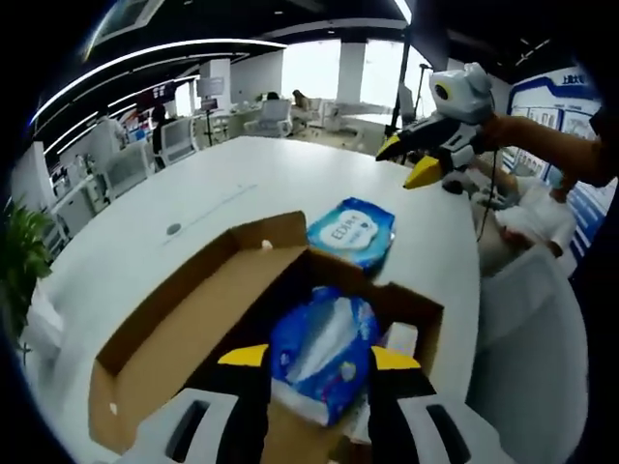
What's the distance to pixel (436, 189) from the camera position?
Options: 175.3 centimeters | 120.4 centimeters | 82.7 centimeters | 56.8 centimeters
56.8 centimeters
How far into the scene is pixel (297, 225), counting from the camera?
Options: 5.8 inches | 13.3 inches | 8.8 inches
8.8 inches
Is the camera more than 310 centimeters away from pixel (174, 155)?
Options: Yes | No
No
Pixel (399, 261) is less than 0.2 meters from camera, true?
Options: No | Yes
No
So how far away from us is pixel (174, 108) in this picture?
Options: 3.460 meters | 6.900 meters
3.460 meters
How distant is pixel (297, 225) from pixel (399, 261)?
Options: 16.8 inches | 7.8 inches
7.8 inches
